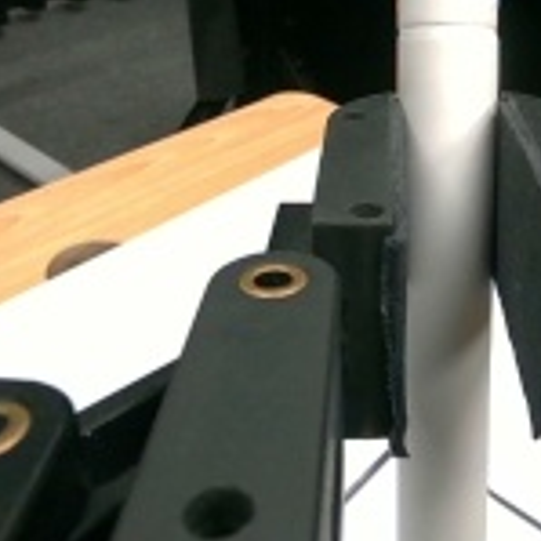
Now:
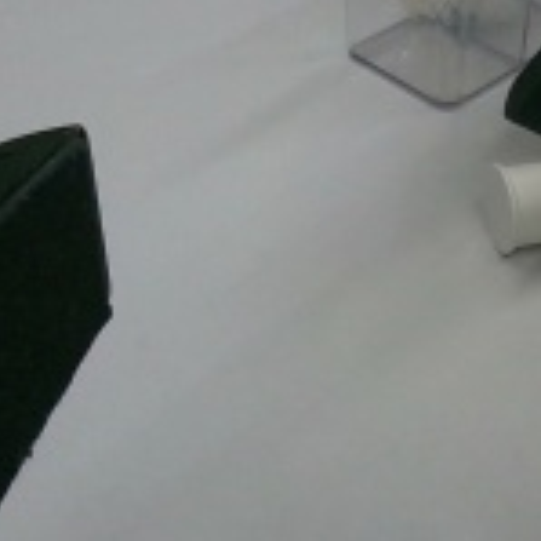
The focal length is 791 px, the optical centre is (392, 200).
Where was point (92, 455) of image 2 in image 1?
out of view
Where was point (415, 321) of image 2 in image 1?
out of view
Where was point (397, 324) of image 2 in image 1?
out of view
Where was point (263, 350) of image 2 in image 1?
out of view
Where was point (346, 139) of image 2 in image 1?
out of view
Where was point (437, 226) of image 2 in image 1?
out of view
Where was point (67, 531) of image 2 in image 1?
out of view
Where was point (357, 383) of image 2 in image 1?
out of view
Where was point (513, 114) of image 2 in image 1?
out of view
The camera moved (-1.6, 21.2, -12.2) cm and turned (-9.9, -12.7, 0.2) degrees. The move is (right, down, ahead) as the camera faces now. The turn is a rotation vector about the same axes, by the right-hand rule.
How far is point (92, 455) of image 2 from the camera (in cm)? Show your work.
Same point in image 1: out of view, so can't triangulate
Estimated depth: about 19.3 cm
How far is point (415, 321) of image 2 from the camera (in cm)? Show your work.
Same point in image 1: out of view, so can't triangulate
Estimated depth: about 22.3 cm
